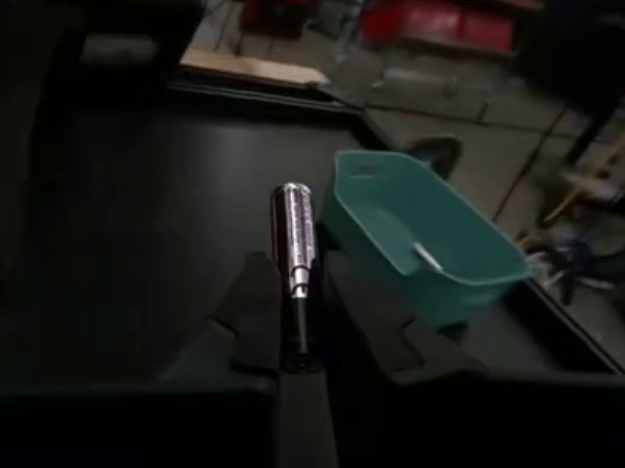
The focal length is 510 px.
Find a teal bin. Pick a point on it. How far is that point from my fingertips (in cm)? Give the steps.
Where the fingertips would meet: at (294, 277), depth ≈ 10.9 cm
Teal bin: at (401, 221), depth ≈ 45.7 cm
Ahead = object depth - fingertip depth = 45.7 - 10.9 = 34.8 cm
Right of the fingertips ≈ 13.0 cm
Down from the fingertips ≈ 0.9 cm
Total distance = √(ahead² + right² + down²) = √(34.8² + 13.0² + 0.9²) = 37.2 cm
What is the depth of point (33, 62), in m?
0.14
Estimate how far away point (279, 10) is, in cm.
364.3
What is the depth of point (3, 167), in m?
0.12
